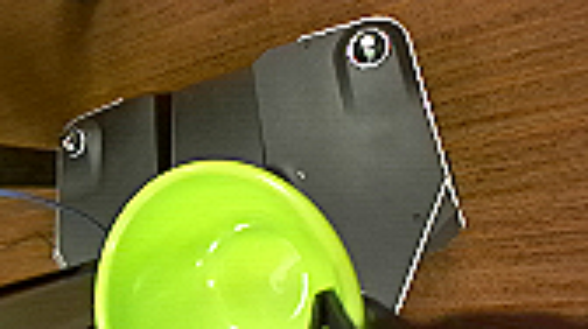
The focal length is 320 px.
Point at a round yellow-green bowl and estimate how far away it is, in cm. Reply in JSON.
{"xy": [229, 253], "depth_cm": 16.7}
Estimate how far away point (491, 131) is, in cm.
60.3
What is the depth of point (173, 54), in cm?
83.4
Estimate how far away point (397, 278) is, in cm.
36.5
